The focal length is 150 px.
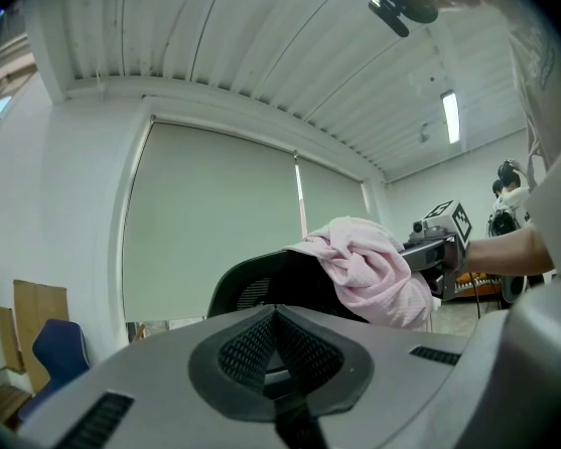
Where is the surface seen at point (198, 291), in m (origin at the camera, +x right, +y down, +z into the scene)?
(-0.659, 0.542, 1.072)

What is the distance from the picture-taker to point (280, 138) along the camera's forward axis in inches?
71.54

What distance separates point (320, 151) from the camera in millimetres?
2156

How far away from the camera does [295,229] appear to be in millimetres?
1764

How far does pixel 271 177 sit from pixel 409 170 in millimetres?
3325

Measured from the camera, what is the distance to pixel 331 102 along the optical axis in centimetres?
160.0

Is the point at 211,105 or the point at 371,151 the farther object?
the point at 371,151

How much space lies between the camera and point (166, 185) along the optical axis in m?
1.114

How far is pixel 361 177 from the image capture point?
9.330ft

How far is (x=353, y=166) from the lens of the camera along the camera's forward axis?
100.61 inches

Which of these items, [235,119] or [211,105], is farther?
[235,119]

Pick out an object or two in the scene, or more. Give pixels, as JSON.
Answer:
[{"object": "garment", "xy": [369, 270]}]

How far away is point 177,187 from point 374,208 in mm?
3211

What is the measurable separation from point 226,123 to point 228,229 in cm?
119.3

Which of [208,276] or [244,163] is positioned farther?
[244,163]

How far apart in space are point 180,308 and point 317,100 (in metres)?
2.606

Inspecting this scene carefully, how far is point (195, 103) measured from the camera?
3.937 ft

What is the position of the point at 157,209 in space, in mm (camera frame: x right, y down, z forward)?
(-1004, -129, 1035)
